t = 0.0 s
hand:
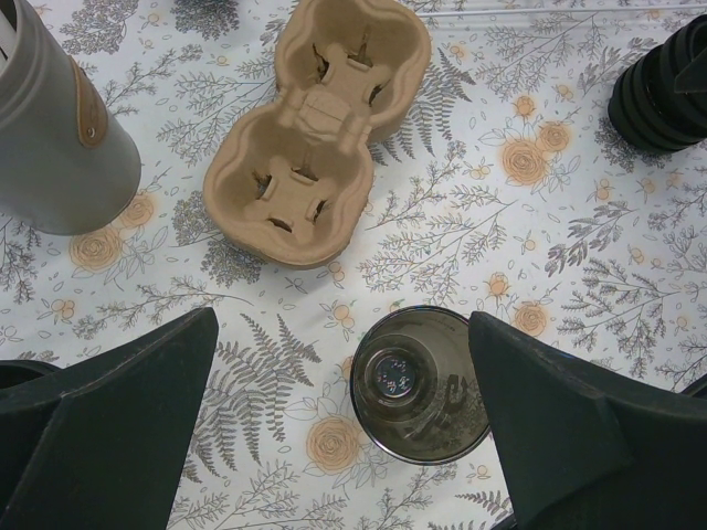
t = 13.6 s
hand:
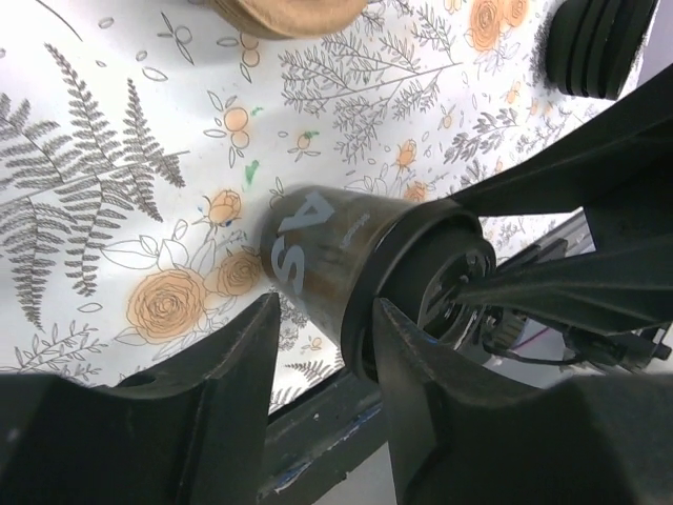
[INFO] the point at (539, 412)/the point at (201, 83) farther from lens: point at (201, 83)
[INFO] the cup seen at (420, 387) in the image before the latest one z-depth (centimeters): 33
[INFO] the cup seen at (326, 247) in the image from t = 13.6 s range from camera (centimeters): 17
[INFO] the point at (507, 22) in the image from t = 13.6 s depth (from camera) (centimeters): 31
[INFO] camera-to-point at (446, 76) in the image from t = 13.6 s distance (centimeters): 29
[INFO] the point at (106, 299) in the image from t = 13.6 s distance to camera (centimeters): 19
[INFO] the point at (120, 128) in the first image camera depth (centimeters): 33
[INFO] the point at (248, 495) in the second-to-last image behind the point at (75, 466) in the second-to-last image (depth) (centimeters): 24
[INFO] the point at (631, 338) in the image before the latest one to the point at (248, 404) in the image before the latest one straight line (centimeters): 32
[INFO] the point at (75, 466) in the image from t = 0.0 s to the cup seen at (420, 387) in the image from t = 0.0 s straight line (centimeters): 29
